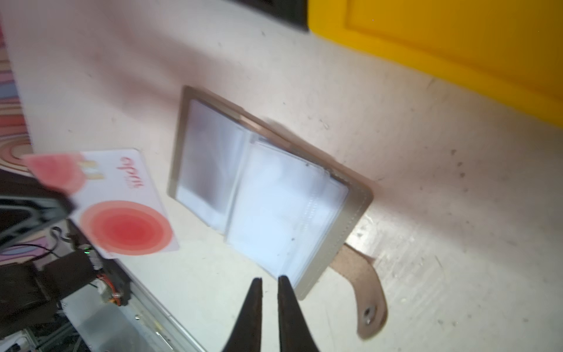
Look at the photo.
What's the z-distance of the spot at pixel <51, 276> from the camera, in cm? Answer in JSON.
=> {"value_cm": 31.1}
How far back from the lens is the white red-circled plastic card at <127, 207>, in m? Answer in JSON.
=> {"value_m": 0.124}
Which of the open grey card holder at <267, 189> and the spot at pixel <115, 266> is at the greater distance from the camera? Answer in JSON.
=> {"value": "spot at pixel <115, 266>"}
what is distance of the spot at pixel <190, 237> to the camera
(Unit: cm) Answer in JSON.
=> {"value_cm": 21.7}
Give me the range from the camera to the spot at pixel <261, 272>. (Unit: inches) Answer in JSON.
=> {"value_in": 7.0}
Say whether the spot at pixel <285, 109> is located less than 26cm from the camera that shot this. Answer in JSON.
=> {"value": true}
